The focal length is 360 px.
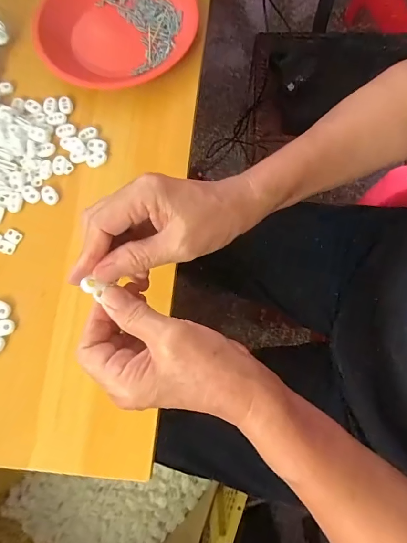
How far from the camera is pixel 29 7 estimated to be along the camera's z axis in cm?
45.8

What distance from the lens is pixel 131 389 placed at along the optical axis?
0.238m

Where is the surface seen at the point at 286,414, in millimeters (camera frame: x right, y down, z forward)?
(55, 93, 243)

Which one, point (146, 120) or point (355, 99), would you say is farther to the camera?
point (146, 120)

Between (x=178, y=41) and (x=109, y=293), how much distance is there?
33.5cm

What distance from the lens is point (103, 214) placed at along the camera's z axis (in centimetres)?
24.5

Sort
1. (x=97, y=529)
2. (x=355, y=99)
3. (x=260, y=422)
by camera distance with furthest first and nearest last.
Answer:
1. (x=97, y=529)
2. (x=355, y=99)
3. (x=260, y=422)

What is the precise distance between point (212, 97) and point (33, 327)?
2.744 ft

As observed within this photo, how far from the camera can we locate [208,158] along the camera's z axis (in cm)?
96.5

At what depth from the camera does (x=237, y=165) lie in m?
0.962

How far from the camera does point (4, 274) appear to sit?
0.392 metres

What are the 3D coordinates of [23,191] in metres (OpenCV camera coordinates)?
(-0.197, -0.089, 0.405)

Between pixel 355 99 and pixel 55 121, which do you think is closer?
pixel 355 99

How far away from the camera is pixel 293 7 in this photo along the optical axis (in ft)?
3.328

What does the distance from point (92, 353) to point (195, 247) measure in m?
0.098

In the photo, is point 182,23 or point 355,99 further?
point 182,23

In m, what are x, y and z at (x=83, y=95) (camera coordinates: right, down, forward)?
(-0.140, -0.207, 0.416)

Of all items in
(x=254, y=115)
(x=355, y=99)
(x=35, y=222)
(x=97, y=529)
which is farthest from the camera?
(x=97, y=529)

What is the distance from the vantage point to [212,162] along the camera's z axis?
0.963 m

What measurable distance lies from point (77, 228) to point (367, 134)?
0.307 meters

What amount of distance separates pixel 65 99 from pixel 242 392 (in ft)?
1.260

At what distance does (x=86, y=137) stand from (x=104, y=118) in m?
0.032

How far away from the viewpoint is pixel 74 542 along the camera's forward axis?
0.754 metres
